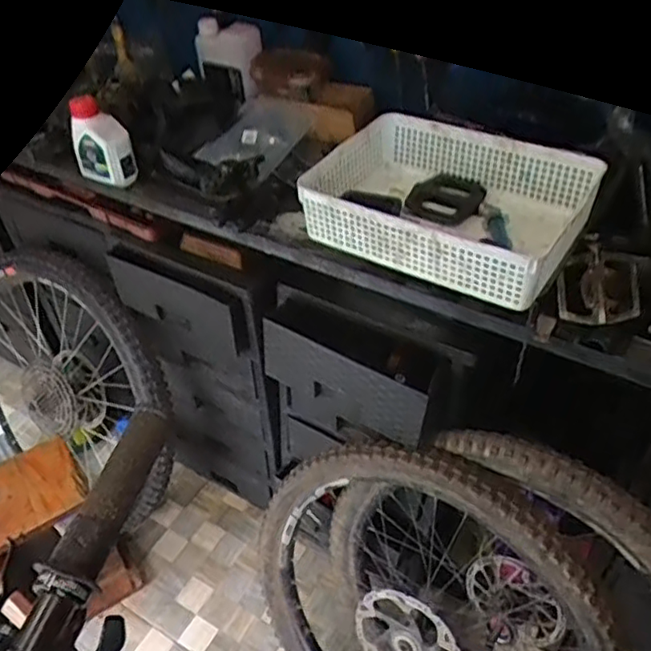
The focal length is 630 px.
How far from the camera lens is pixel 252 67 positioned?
1196 millimetres

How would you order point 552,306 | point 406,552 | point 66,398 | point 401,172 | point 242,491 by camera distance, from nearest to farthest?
point 552,306 < point 401,172 < point 406,552 < point 66,398 < point 242,491

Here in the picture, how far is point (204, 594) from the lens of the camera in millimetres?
1451

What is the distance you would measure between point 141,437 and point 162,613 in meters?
1.169

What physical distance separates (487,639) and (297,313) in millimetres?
632

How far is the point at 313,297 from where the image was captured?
1.052m

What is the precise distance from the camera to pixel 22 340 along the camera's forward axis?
1567 millimetres

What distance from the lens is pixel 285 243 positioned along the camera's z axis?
3.231ft

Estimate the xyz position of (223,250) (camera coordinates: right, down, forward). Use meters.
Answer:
(-0.183, -0.134, 1.125)

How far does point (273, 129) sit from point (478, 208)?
0.532m

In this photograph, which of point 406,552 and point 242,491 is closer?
point 406,552

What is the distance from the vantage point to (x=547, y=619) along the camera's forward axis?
1053 mm

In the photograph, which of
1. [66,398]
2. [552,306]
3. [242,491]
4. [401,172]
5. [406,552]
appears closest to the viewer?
[552,306]

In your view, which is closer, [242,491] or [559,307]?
[559,307]

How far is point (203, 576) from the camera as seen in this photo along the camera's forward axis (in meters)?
1.475

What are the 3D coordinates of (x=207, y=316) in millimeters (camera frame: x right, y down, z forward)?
(-220, -17, 1167)

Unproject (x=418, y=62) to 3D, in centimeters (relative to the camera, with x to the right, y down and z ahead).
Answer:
(16.2, -46.0, 109.7)

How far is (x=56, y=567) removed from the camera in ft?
1.225

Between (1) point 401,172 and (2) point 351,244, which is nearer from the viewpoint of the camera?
(2) point 351,244

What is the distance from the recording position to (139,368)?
1.267 meters

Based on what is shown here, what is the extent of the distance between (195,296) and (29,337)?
616 millimetres

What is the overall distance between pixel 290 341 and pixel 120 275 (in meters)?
0.397

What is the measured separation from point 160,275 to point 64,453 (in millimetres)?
423
